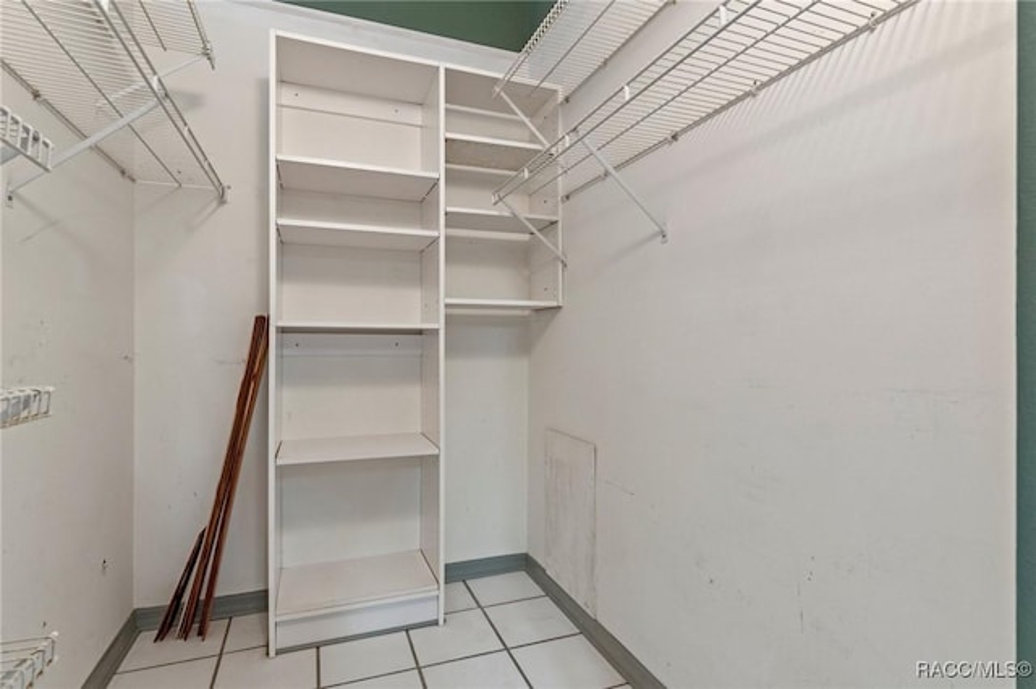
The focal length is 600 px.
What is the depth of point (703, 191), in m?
1.531
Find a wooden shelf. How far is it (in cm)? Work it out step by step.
Location: (355, 448)
Endpoints: (277, 453), (436, 445)
Span in the image = sqrt((436 - 277)**2 + (453 - 445)**2) = 159 px
True span ~ 54.2 cm
Depth = focal length * true span / span in the image = 600 * 54.2 / 159 = 204.5 cm
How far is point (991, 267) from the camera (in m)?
1.013
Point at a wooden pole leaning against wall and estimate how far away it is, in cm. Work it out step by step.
Location: (225, 477)
Endpoints: (183, 636), (264, 316)
Span in the image = sqrt((264 - 183)**2 + (636 - 316)**2) = 330 px
True span ~ 108.7 cm
Depth = focal length * true span / span in the image = 600 * 108.7 / 330 = 197.6 cm
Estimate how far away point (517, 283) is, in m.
2.450
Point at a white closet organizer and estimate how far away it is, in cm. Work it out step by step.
Location: (356, 343)
Endpoints: (352, 634), (356, 52)
Span in the image = sqrt((356 - 352)**2 + (634 - 52)**2) = 582 px
True span ~ 212.4 cm
Depth = focal length * true span / span in the image = 600 * 212.4 / 582 = 219.0 cm
